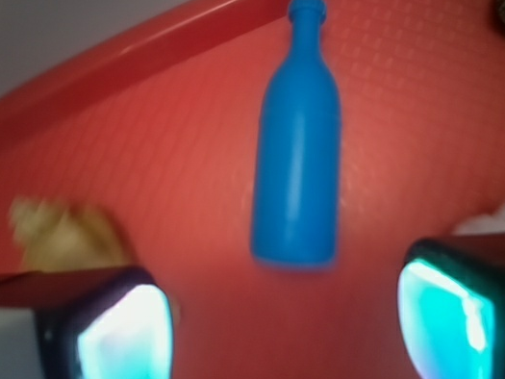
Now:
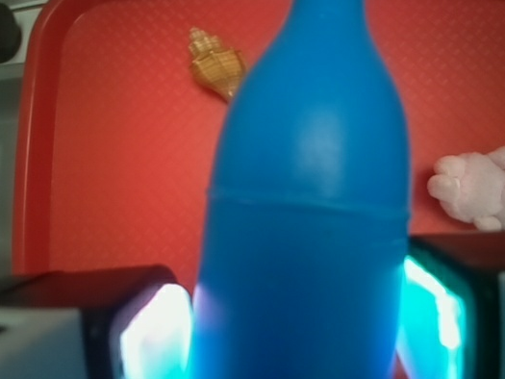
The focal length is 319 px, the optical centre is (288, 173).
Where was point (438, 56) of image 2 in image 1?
[365, 81]
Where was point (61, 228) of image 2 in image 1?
out of view
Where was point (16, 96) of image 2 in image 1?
out of view
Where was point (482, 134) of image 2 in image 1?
[472, 164]
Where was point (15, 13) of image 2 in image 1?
out of view
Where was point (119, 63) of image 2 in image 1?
out of view
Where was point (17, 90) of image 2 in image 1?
out of view
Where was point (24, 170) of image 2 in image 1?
out of view
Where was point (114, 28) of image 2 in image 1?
out of view
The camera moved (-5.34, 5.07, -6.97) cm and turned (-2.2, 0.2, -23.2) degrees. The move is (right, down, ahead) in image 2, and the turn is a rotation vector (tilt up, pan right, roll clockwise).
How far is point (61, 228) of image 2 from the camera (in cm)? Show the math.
Match in image 1: out of view, so can't triangulate
Estimated depth ≈ 20.3 cm
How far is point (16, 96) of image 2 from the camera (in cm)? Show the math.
Match in image 1: out of view, so can't triangulate
Estimated depth ≈ 22.4 cm
